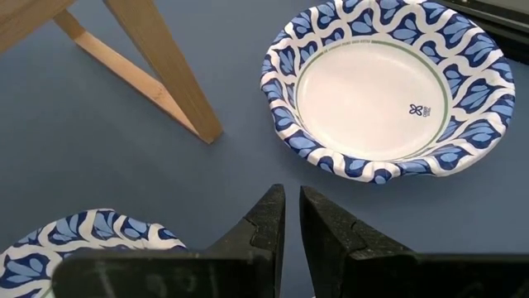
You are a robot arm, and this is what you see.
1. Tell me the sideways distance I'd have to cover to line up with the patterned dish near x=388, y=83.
right 10 cm
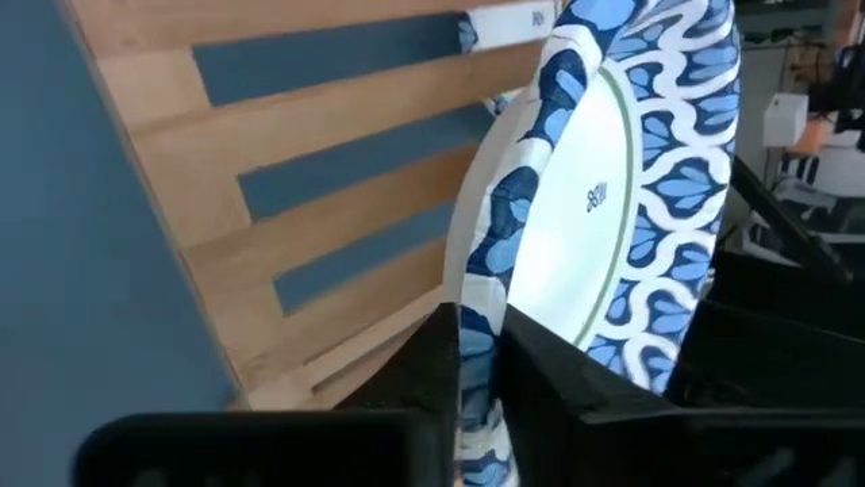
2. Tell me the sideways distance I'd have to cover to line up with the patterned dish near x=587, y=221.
right 5 cm
